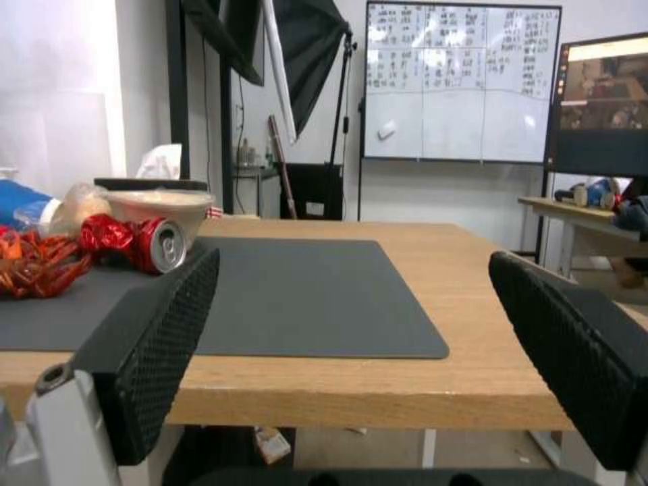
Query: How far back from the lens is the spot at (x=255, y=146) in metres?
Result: About 2.83m from the camera.
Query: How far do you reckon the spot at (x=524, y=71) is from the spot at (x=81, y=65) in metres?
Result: Just about 2.82m.
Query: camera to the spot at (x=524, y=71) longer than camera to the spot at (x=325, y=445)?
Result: yes
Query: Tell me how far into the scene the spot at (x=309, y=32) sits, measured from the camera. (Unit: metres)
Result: The camera is 1.37m from the spot at (x=309, y=32).
